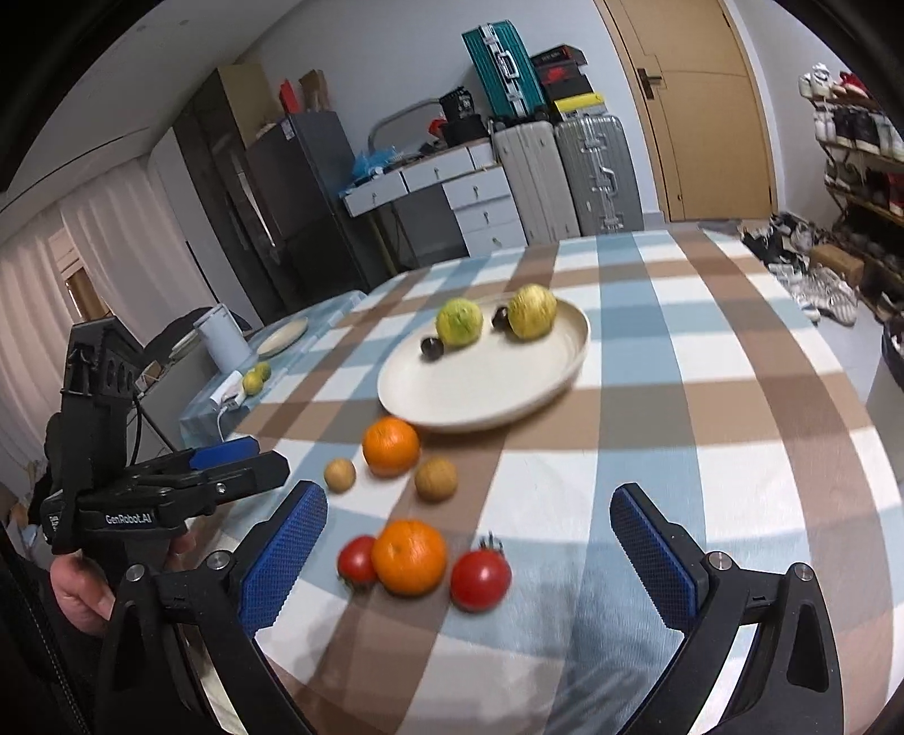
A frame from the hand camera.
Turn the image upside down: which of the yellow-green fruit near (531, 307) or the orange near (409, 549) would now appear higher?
the orange
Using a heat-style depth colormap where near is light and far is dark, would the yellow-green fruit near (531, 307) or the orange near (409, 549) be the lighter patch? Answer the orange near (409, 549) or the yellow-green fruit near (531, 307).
the orange
